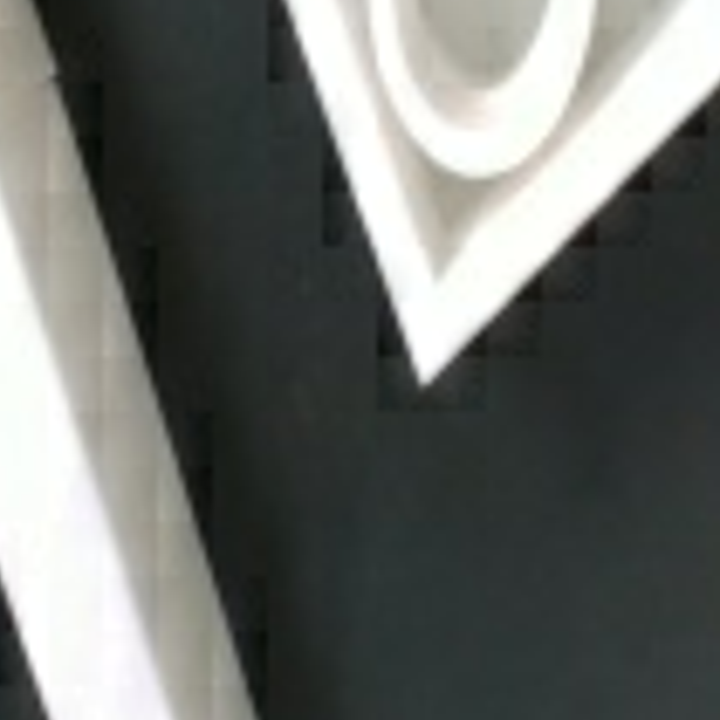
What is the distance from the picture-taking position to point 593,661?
194mm

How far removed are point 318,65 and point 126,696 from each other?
0.226 feet

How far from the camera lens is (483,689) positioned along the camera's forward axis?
7.77 inches

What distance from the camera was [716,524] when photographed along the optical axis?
0.187 metres

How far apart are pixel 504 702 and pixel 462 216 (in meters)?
0.055

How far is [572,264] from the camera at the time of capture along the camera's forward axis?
0.605ft

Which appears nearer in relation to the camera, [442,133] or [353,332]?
[442,133]

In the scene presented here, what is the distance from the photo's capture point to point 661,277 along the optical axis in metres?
0.182

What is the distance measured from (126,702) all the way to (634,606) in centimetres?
8.9

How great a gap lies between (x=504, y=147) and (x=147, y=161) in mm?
68

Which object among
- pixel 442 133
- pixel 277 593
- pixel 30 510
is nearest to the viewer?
pixel 442 133

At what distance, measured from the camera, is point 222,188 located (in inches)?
7.55

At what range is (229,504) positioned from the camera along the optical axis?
0.656 ft

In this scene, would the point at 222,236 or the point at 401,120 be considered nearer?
the point at 401,120

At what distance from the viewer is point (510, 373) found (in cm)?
18.9

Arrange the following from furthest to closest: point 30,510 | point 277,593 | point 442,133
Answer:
point 277,593, point 30,510, point 442,133

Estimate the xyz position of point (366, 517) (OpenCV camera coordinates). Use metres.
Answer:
(0.001, 0.016, 0.196)

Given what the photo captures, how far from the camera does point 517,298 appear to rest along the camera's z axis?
0.612 ft

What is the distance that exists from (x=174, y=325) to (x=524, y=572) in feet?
0.222

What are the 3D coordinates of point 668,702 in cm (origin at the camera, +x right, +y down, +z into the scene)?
(5.6, 3.5, 19.2)

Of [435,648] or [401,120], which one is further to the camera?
[435,648]

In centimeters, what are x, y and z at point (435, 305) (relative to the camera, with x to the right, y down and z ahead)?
(1.1, -0.5, 16.0)
